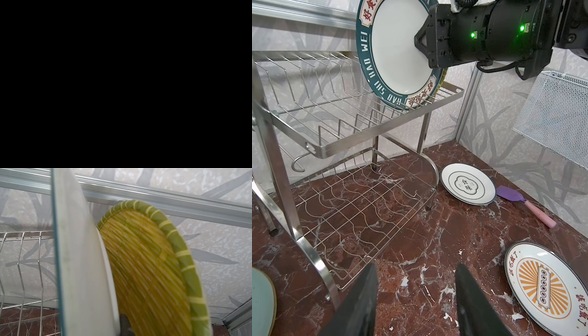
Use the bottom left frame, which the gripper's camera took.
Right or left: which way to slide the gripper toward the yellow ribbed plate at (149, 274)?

Right.

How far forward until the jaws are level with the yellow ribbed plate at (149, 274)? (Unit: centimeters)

2.5 cm.

